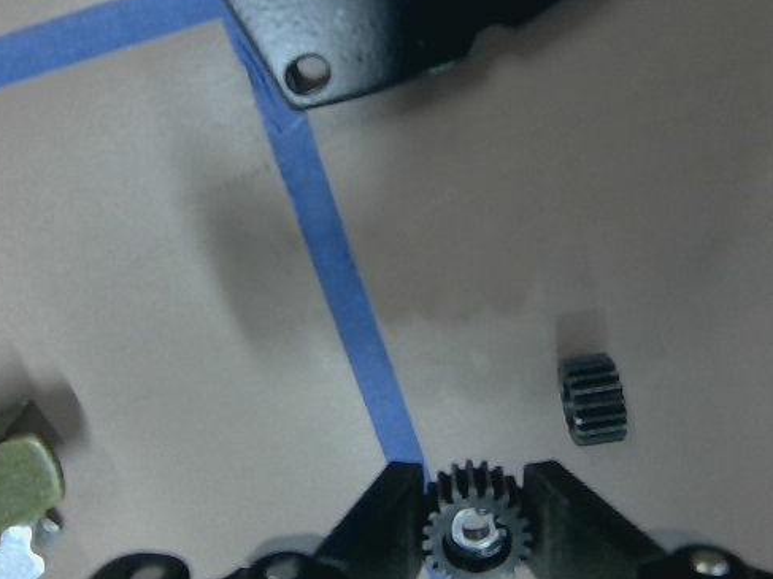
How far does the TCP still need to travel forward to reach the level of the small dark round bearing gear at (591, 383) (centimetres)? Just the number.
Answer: 2
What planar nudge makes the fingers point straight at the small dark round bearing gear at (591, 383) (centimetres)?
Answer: right 3, up 2
